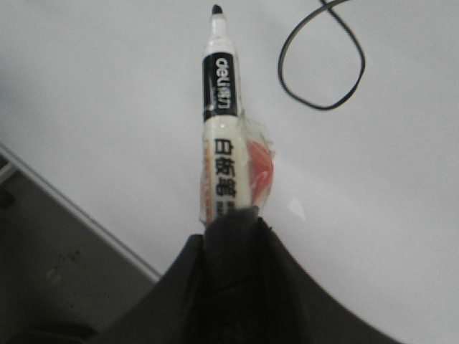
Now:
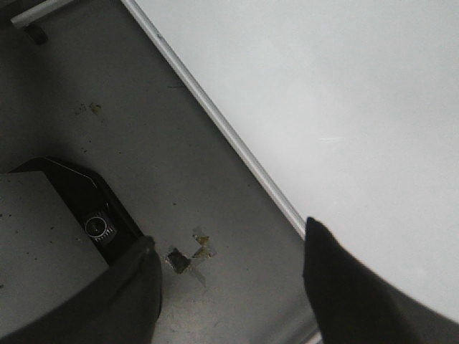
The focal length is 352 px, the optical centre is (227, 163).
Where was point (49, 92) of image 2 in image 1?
[24, 253]
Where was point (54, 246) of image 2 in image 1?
out of view
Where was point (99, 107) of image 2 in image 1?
[78, 252]
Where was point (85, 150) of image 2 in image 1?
[72, 305]
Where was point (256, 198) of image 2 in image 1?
hidden
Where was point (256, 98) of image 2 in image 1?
hidden
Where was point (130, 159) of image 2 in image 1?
[121, 300]
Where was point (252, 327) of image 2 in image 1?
out of view
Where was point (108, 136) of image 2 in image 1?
[93, 281]
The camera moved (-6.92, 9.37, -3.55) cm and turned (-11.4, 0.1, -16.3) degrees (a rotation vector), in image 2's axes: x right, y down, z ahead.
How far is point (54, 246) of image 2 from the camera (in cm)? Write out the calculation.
In image 1: out of view, so can't triangulate
Depth by eye ≈ 68.2 cm
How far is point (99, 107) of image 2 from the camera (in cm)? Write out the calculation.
In image 1: (78, 252)
Lens distortion: small
Without the rotation = (78, 252) rotated by (11.4, -0.1, 16.3) degrees = (71, 137)
Disparity in y = 137 - 107 = 30 px
Pixels from centre = 137 - 163 = -26 px
Depth = (focal length * move down - pixels from centre * move ahead) / disparity = (352 * 9.37 - (-26) * (-3.55)) / 30 = (3298.24 - 92.3) / 30 = 3205.94 / 30 = 106.9 cm
